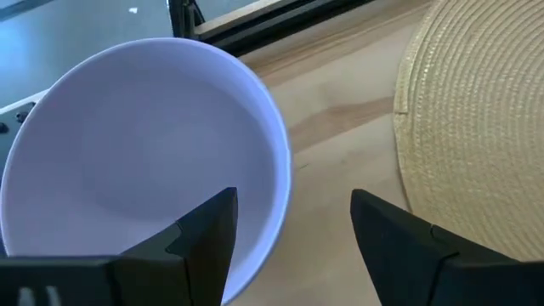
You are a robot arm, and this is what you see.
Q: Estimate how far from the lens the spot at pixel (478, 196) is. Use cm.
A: roughly 18.7cm
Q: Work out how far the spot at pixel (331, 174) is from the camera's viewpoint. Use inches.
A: roughly 7.9in
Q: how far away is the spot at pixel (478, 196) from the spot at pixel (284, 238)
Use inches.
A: roughly 5.4in
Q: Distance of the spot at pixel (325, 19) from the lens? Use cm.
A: roughly 23.2cm
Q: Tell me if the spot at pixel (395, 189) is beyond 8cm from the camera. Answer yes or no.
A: yes
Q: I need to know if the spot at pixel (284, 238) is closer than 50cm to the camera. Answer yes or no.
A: yes
